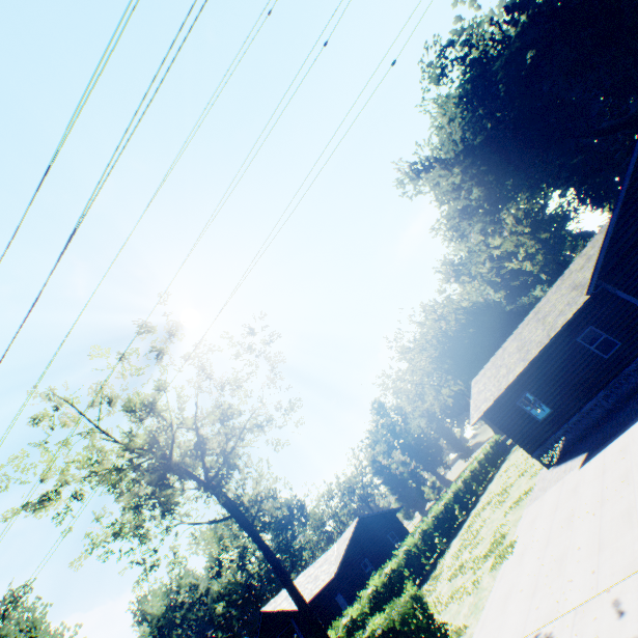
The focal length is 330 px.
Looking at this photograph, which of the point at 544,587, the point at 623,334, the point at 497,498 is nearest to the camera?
the point at 544,587

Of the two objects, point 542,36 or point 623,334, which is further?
point 542,36

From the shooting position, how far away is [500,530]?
58.5ft

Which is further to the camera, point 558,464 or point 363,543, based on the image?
point 363,543

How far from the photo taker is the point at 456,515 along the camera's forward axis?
31815 millimetres

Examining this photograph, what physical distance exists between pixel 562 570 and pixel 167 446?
2151 cm

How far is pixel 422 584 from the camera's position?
23.4 m

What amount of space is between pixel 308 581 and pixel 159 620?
7298cm

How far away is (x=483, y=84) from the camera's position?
35082 millimetres

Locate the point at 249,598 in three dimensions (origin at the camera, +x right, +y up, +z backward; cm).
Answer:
(-1631, -6548, -7809)

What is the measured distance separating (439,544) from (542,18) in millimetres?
46288

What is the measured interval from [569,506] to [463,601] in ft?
20.0

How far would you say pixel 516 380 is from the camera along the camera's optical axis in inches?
800

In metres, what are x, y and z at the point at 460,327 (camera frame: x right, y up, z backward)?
(20.86, -1.24, -48.94)

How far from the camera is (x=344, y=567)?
30842mm

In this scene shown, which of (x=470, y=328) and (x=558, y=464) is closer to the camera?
(x=558, y=464)

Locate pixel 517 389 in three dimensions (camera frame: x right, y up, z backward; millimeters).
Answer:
(12168, -4337, -20303)

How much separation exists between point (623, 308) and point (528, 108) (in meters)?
26.5

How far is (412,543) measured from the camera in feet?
88.5

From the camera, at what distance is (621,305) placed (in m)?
16.9

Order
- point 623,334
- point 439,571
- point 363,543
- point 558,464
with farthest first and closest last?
1. point 363,543
2. point 439,571
3. point 558,464
4. point 623,334

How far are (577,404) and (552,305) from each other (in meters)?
6.06

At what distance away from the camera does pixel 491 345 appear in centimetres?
4508
